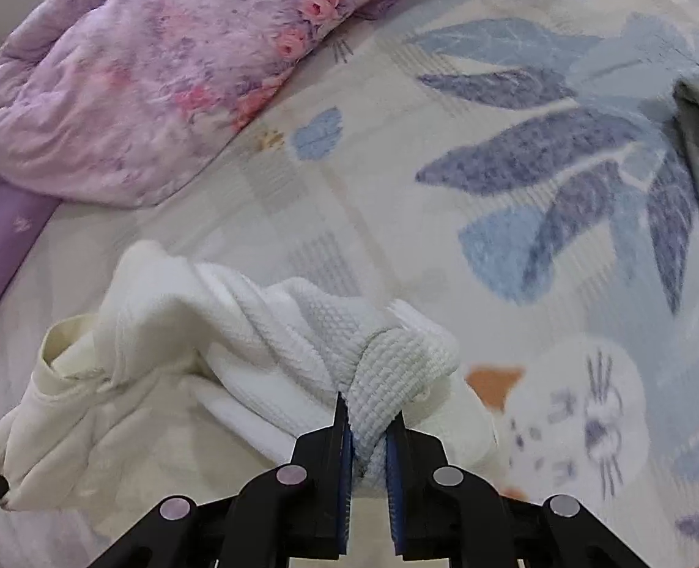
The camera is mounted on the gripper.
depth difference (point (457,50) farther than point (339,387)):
21.8 centimeters.
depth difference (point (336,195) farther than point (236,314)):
19.1 centimeters.
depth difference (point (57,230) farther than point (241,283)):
31.8 centimeters.
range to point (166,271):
16.3 centimeters.
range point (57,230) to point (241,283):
55.5 centimeters.
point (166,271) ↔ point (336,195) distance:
21.1 centimeters.
